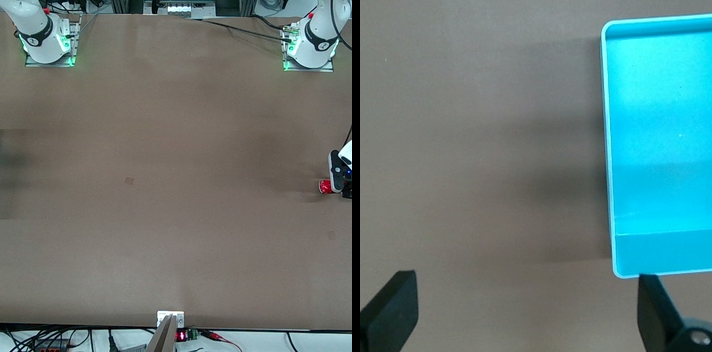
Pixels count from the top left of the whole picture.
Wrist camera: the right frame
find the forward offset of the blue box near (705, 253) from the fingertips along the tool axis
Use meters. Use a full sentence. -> In the gripper's forward direction, the gap from the tips to the blue box near (705, 253) measures 0.337 m.
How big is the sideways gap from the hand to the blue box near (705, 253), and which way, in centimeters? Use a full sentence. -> With respect to the gripper tips, the lateral displacement of the blue box near (705, 253) is 22.0 cm right.
